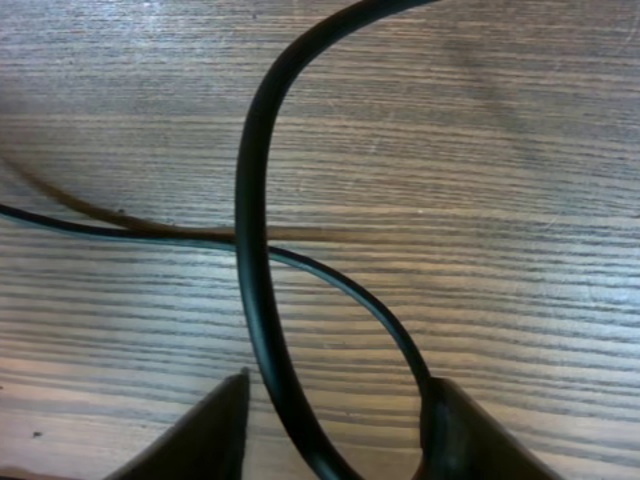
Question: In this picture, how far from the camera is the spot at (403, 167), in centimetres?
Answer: 15.8 cm

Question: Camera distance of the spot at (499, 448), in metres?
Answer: 0.061 m

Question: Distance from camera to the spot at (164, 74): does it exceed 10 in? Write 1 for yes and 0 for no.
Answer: 0

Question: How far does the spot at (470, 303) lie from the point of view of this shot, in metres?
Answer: 0.181 m

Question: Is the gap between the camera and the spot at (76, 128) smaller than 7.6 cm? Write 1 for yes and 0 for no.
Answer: 0

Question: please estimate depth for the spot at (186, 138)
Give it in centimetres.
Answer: 17.0 cm

